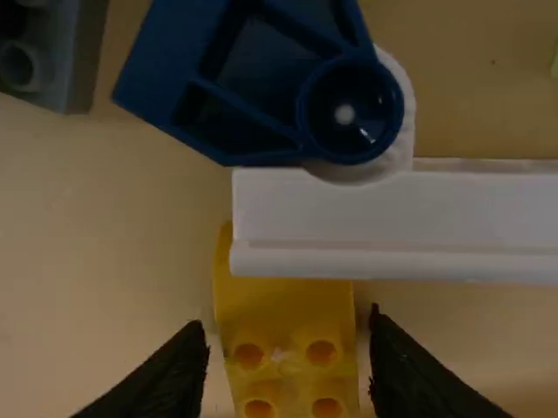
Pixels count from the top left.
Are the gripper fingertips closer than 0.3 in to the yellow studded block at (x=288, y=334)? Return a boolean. false
